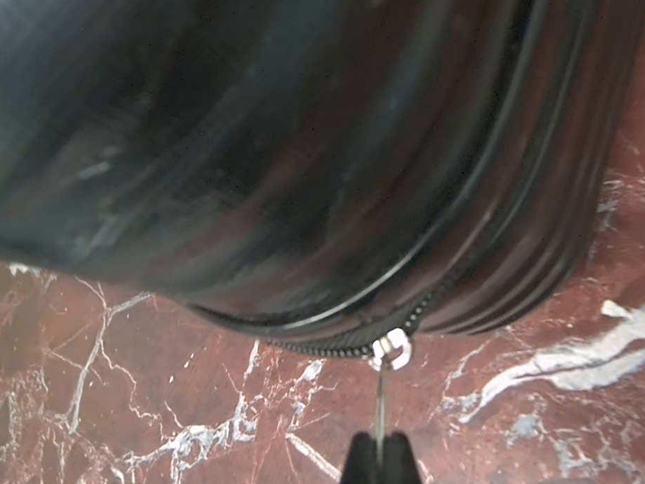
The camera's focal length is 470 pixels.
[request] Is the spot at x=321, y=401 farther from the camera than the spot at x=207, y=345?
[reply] no
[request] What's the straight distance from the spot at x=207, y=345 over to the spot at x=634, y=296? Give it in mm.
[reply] around 243 mm
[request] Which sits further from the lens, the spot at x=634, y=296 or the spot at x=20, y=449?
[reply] the spot at x=20, y=449
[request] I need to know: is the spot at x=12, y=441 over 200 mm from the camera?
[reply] yes
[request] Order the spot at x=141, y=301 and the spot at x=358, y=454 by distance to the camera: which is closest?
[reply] the spot at x=358, y=454
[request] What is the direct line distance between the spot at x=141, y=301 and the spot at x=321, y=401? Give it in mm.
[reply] around 180 mm
